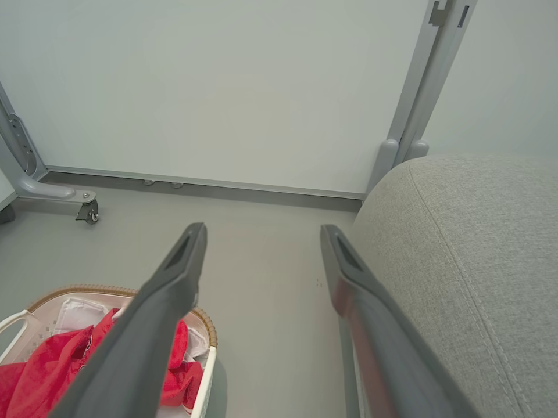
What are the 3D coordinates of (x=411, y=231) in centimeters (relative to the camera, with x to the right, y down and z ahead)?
(14.9, 2.5, 33.6)

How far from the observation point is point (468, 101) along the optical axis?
61.1cm

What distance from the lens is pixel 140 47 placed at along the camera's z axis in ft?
1.850

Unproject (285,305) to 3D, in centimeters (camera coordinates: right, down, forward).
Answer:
(1.3, 19.8, 58.6)

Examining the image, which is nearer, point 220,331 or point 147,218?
point 220,331

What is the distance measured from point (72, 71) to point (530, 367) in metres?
0.863

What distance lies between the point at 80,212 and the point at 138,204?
151 millimetres

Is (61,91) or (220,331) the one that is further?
(61,91)

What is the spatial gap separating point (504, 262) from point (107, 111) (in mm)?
781

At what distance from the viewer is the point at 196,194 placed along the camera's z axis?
839 mm

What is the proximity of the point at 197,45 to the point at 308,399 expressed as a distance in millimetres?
680

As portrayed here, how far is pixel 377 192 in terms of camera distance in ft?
1.451

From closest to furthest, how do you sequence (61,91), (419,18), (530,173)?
(530,173), (419,18), (61,91)

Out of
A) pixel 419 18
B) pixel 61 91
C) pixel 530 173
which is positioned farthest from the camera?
pixel 61 91

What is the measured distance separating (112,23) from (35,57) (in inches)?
8.72

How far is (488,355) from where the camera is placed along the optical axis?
0.714ft

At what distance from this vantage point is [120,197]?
80.5cm

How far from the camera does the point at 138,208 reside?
77.5 centimetres

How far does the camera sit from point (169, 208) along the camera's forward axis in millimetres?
784

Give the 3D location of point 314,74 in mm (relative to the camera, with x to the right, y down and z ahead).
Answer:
(71, -276, 589)

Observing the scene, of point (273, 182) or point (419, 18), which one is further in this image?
point (273, 182)

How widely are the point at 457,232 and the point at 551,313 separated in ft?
0.324

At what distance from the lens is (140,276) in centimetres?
60.7
